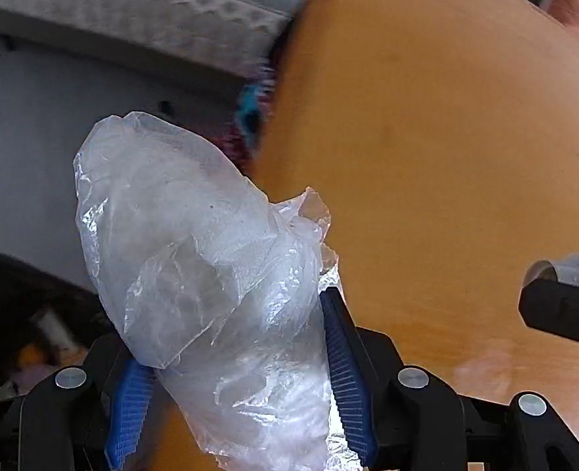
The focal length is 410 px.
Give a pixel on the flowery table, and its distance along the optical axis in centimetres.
not in this picture

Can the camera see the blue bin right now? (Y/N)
N

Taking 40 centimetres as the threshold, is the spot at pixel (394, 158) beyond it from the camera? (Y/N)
N

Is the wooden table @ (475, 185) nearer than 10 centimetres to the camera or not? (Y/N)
N

